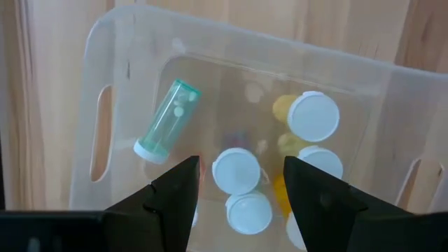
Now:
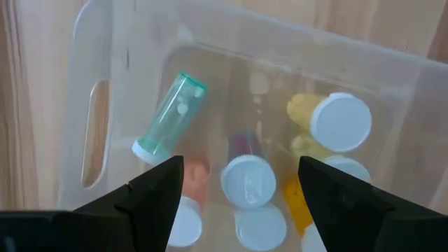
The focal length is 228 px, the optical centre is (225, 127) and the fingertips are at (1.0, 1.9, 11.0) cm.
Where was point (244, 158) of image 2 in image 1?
[232, 149]
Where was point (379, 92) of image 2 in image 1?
[354, 91]
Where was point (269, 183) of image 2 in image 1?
[255, 172]
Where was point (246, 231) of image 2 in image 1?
[235, 215]
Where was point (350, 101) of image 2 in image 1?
[319, 97]
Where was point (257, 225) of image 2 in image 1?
[245, 210]
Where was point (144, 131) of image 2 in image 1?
[144, 132]
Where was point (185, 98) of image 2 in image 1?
[180, 102]
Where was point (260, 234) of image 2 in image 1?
[249, 218]
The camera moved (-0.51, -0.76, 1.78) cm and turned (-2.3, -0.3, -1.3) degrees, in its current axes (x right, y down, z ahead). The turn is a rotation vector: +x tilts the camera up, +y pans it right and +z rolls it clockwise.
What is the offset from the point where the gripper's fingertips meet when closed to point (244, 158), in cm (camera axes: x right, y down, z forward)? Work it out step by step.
In image 1: (232, 149)
Lens distortion: small
With the camera's turn undone = (232, 149) rotated by (2.3, 0.3, 1.3) degrees = (233, 140)
Disparity in y = 140 − 158 = -18 px
Pixels from centre = 140 − 127 = 13 px
Depth = (focal length × move down − pixels from centre × move ahead) ÷ disparity = (228 × (-0.76) − 13 × 1.78) ÷ (-18) = (-173.28 − 23.14) ÷ (-18) = -196.42 ÷ (-18) = 10.9 cm
Right of the camera = (x − centre x) × depth ÷ focal length = (244 − 225) × 10.9 ÷ 228 = 0.9 cm
Down from the camera = (y − centre y) × depth ÷ focal length = (158 − 127) × 10.9 ÷ 228 = 1.5 cm
Offset = (right, down, depth) − fingertips = (0.9, 1.5, 10.9) − (1.0, 1.9, 11.0) = (-0.1, -0.4, -0.1) cm
Would the fingertips close on that exact spot? yes
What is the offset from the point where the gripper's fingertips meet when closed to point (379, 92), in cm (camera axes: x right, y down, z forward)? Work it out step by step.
In image 1: (354, 91)
Lens distortion: small
With the camera's turn undone = (354, 91) rotated by (2.3, 0.3, 1.3) degrees = (357, 84)
Disparity in x = 357 − 379 = -22 px
Pixels from centre = 357 − 225 = 132 px
Depth = (focal length × move right − pixels from centre × move ahead) ÷ disparity = (228 × (-0.51) − 132 × 1.78) ÷ (-22) = (-116.28 − 234.96) ÷ (-22) = -351.24 ÷ (-22) = 16.0 cm
Right of the camera ≈ 11.0 cm
Down from the camera ≈ -2.5 cm
Offset = (right, down, depth) − fingertips = (11.0, -2.5, 16.0) − (1.0, 1.9, 11.0) = (10.0, -4.4, 5.0) cm
Would the fingertips close on that exact spot? no
